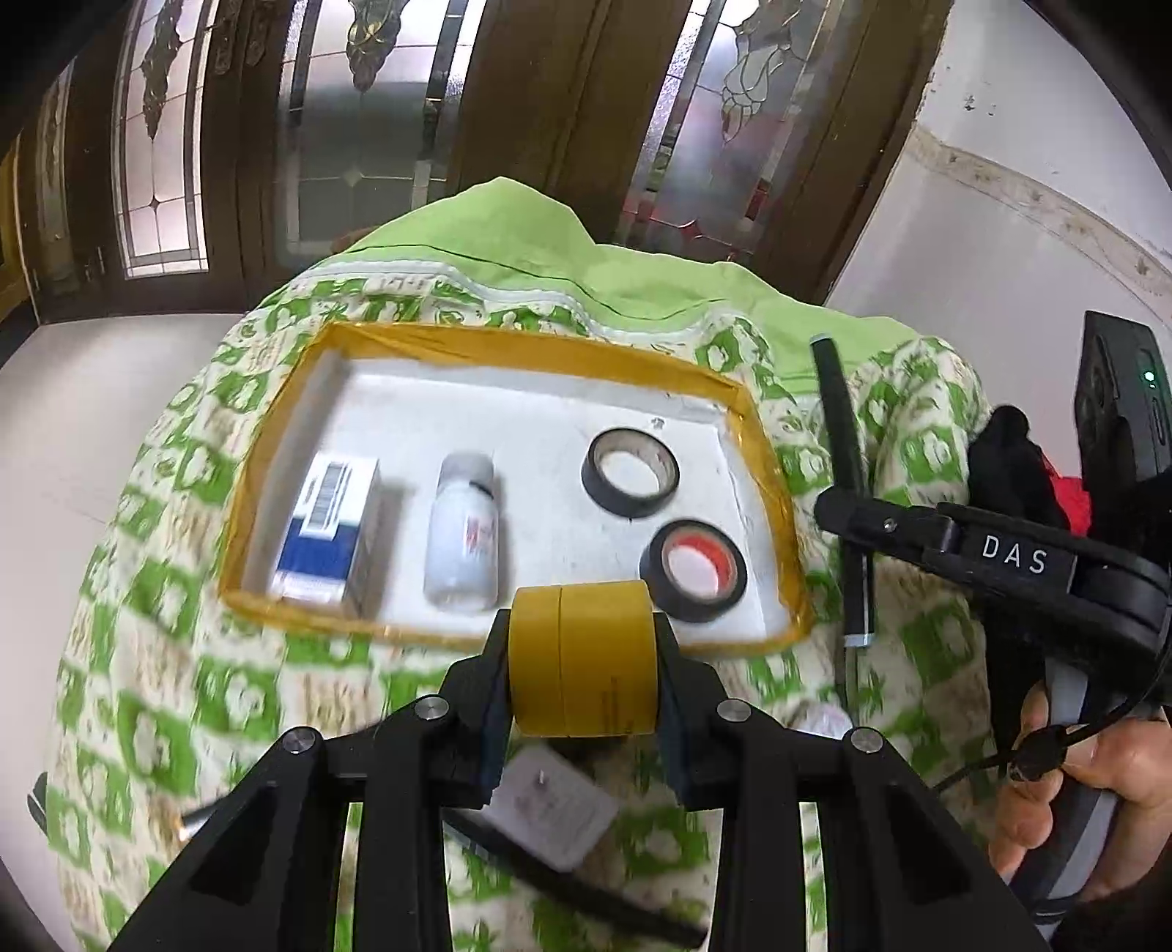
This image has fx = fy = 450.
Q: Estimate the offset from the camera to the yellow tape roll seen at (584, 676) in mm, expressed along x right, y down, z forward.
A: [1, 37, 93]
